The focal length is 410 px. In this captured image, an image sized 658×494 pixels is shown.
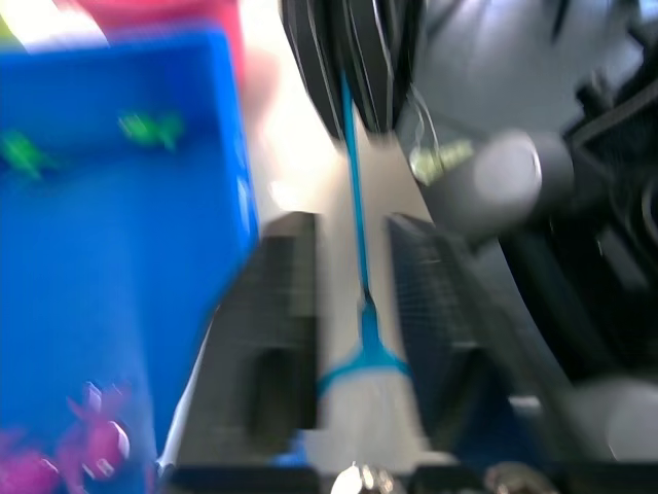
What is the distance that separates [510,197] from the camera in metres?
0.390

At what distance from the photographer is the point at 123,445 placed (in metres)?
0.192

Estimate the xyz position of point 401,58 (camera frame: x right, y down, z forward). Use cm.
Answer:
(1.9, -5.0, 10.8)

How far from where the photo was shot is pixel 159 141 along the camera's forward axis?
27.3 cm

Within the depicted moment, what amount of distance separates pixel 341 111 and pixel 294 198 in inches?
6.43

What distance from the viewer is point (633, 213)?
0.354 metres

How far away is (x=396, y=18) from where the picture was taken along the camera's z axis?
107 millimetres

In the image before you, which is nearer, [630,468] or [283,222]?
[630,468]

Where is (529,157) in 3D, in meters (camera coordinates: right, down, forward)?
(0.186, -0.081, 0.378)

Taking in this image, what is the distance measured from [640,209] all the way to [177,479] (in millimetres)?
419

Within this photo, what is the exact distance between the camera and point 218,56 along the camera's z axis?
23.3cm

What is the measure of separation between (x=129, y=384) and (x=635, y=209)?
1.350 feet

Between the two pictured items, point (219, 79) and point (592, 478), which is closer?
point (592, 478)

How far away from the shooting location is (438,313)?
6.2 centimetres

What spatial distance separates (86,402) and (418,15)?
0.737 ft

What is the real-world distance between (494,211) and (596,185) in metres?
0.095

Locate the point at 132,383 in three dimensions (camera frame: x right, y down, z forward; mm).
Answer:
(-103, 72, 208)

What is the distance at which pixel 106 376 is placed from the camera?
0.210m

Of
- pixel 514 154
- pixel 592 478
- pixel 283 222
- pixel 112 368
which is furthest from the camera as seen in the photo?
pixel 514 154

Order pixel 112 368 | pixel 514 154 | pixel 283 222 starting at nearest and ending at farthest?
pixel 283 222 < pixel 112 368 < pixel 514 154

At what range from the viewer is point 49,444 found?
0.192 m

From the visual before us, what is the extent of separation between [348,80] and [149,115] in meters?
0.195
